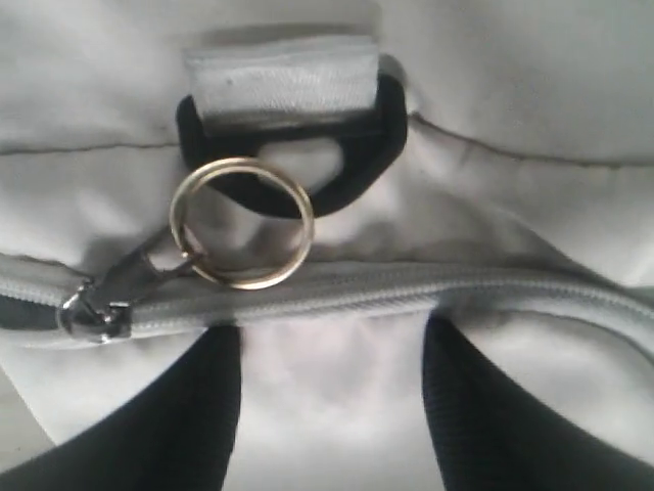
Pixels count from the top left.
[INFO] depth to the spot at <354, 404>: 132 millimetres
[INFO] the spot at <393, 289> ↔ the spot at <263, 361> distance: 41 millimetres
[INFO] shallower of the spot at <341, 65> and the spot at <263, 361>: the spot at <341, 65>
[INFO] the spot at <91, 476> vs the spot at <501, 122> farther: the spot at <501, 122>
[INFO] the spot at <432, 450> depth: 137 millimetres
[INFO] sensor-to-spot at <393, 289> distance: 106 millimetres
